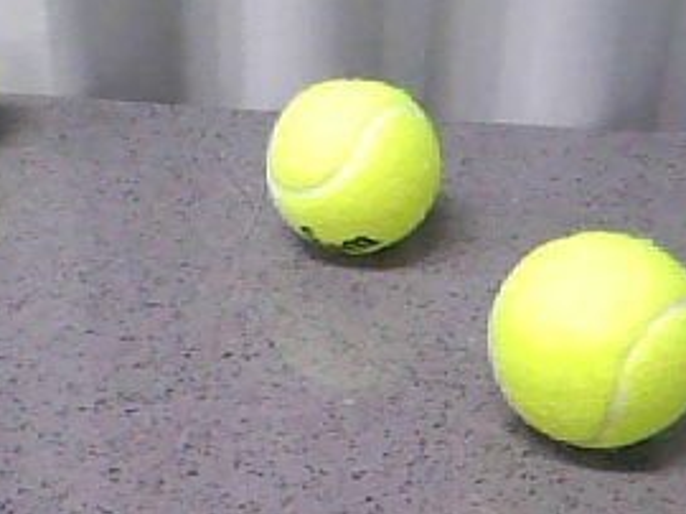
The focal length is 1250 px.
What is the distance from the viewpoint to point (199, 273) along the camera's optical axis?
0.479 metres

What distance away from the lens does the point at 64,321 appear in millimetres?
446

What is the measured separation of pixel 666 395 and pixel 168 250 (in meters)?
0.210

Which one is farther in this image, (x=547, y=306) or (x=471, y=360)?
(x=471, y=360)

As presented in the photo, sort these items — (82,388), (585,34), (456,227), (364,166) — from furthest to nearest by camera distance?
1. (585,34)
2. (456,227)
3. (364,166)
4. (82,388)

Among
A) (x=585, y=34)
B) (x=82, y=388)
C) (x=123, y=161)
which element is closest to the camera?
(x=82, y=388)

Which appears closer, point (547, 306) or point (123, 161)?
point (547, 306)

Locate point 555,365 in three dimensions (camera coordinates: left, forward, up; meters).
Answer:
(-0.062, 0.366, -0.032)

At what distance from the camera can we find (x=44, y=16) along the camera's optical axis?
0.601 m

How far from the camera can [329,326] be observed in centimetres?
44.9

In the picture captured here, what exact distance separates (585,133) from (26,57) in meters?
0.274

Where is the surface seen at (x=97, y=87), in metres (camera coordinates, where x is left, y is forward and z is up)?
(0.124, 0.633, 0.085)

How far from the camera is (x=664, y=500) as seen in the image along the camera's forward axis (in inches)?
14.75

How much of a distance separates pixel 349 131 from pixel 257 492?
0.151m

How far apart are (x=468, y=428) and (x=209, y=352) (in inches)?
3.74

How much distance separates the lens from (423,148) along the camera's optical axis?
1.551 ft

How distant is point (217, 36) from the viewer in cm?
62.8

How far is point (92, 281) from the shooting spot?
471 millimetres

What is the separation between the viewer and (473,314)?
46.1 cm

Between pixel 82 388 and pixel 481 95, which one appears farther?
pixel 481 95

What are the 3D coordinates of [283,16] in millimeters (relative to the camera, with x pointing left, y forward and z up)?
(29, 604, 114)

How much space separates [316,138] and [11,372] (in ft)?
0.458

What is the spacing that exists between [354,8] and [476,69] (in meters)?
0.068
